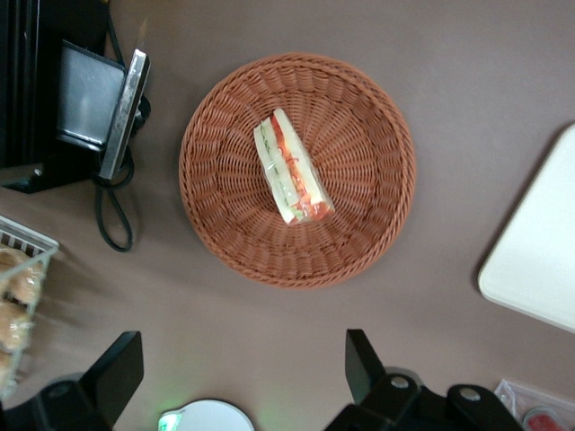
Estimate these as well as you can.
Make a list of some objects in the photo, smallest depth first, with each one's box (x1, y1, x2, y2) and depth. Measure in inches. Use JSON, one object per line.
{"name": "wrapped sandwich", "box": [253, 109, 334, 224], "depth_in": 14.4}
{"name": "brown wicker basket", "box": [180, 53, 416, 288], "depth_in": 17.7}
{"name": "white tray", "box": [479, 125, 575, 332], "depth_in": 19.5}
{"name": "wrapped bread roll", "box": [0, 244, 43, 304], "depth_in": 19.9}
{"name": "white plastic basket", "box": [0, 216, 58, 400], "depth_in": 20.6}
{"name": "clear plastic container", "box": [494, 380, 575, 429], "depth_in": 21.9}

